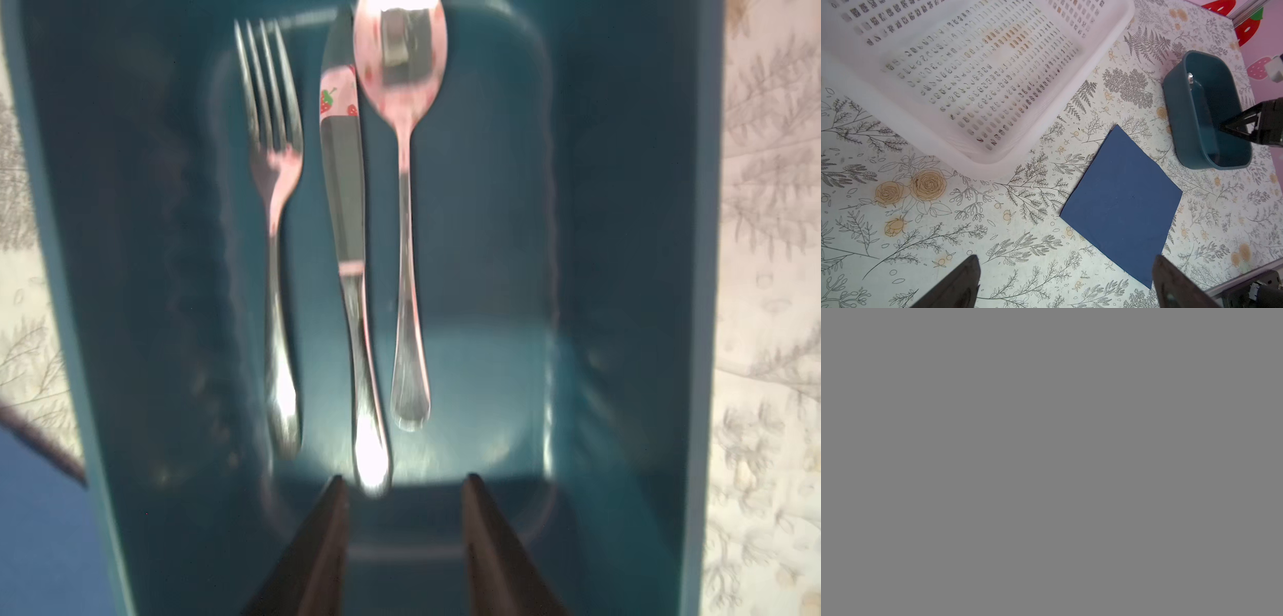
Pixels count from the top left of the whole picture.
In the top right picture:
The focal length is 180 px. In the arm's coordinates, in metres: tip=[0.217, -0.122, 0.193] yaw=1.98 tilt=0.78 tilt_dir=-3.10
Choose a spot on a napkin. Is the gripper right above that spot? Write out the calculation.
Napkin: pixel (1120, 205)
Spot straight below the gripper: (1023, 231)
Offset right in the picture ~ 0.171 m
Offset up in the picture ~ 0.035 m
Picture right, in the arm's axes = (cos(yaw), sin(yaw)) = (cos(1.98), sin(1.98)) = (-0.398, 0.917)
Picture up, in the arm's axes = (-sin(yaw), cos(yaw)) = (-0.917, -0.398)
Move = offset right * picture right + offset up * picture up = 0.171 * (-0.398, 0.917) + 0.035 * (-0.917, -0.398) = (-0.100, 0.143) m
New position = tip + move = (0.217, -0.122) + (-0.100, 0.143) = (0.117, 0.021) m
Length of the move = sqrt((-0.100)**2 + 0.143**2) = 0.174 m
Lined up (within 0.02 m)? 0.174 >= 0.02, so no
